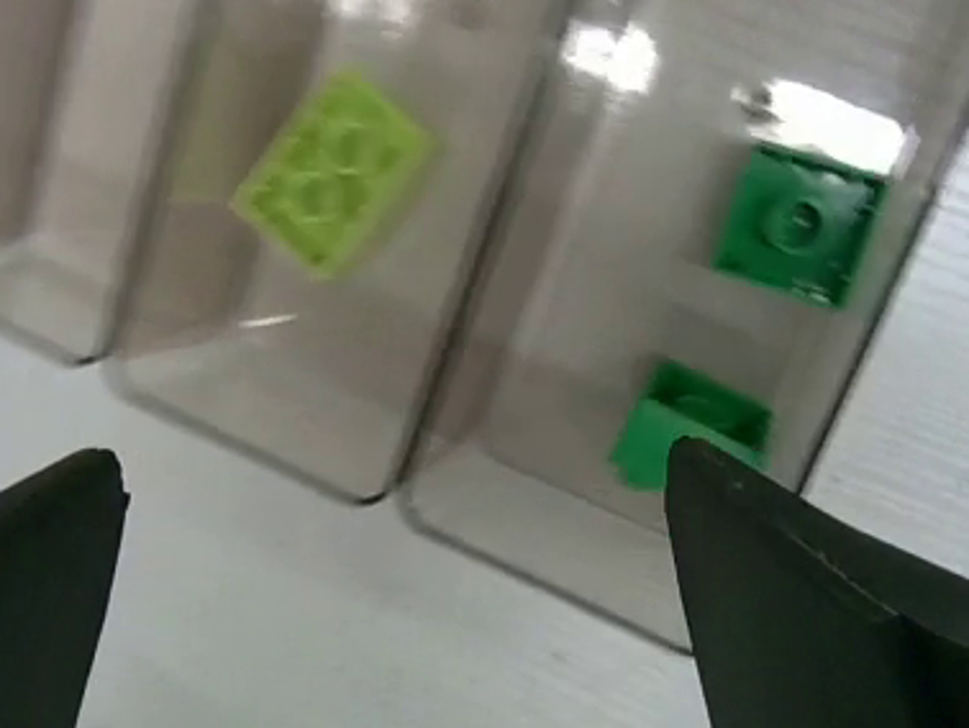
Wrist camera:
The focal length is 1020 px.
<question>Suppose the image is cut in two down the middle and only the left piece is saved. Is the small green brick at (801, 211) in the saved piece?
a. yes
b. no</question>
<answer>b. no</answer>
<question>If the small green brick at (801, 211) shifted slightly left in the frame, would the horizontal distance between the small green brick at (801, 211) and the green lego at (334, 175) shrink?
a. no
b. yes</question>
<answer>b. yes</answer>
